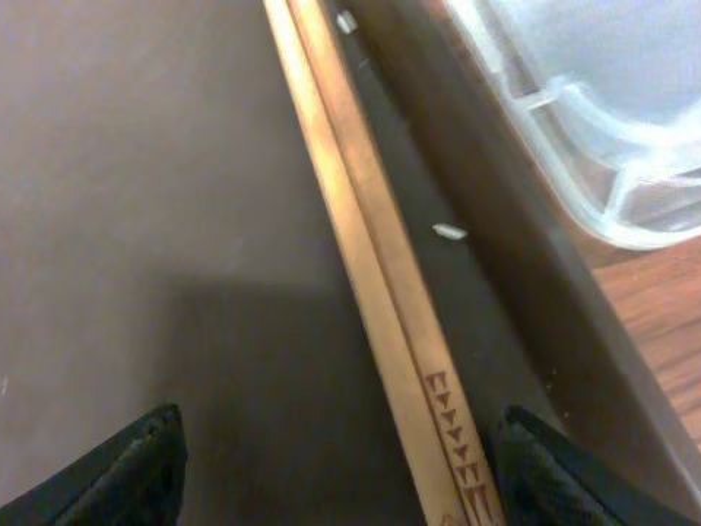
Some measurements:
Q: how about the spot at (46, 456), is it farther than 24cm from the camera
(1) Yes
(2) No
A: 2
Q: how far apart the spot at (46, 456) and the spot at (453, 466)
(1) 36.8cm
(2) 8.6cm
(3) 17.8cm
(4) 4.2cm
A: 2
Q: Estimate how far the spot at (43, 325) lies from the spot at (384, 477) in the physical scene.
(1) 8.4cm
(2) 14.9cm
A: 1
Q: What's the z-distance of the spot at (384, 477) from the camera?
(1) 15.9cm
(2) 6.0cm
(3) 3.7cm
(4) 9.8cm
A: 4
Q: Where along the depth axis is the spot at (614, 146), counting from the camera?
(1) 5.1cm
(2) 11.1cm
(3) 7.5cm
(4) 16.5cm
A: 2
